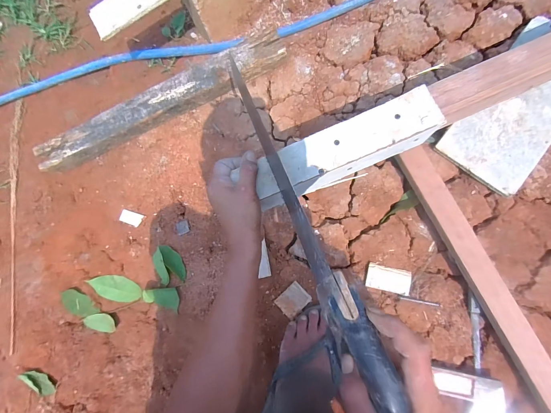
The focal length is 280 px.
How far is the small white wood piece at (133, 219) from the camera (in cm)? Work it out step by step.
Endpoints: (120, 213), (141, 222)
True size ≈ 4.9 cm
Size in pixels = √((141 − 120)² + (222 − 213)²) = 23 px
Distance from the camera = focal length × true size / size in pixels = 280 × 4.9 / 23 = 59.7 cm
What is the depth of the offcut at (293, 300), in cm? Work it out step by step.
Endpoints: (282, 313), (305, 290)
True size ≈ 6.3 cm
Size in pixels = √((305 − 282)² + (313 − 290)²) = 33 px
Distance from the camera = focal length × true size / size in pixels = 280 × 6.3 / 33 = 53.5 cm
